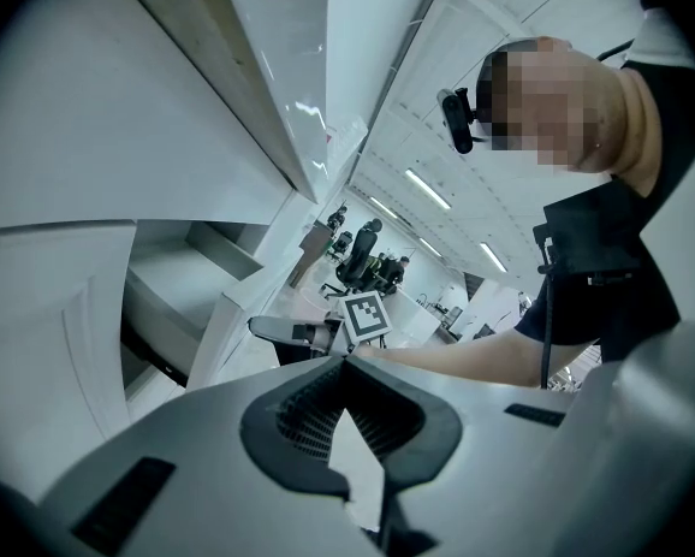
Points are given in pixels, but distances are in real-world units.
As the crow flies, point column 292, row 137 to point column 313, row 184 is 0.15 m.
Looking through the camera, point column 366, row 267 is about 2.25 m away.
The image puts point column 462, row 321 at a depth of 6.15 m.
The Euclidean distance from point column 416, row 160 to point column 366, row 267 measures 2.66 m.
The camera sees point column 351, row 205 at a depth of 5.36 m.
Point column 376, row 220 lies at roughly 2.18 m from the camera.
